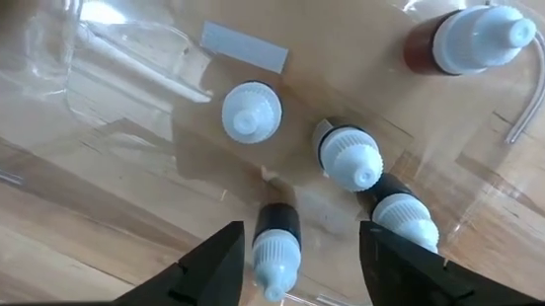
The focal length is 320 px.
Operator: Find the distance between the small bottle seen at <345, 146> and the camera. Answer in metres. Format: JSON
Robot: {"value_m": 0.092}
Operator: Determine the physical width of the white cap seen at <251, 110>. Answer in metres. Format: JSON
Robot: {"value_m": 0.017}
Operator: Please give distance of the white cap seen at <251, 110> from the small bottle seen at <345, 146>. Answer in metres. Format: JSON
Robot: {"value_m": 0.029}
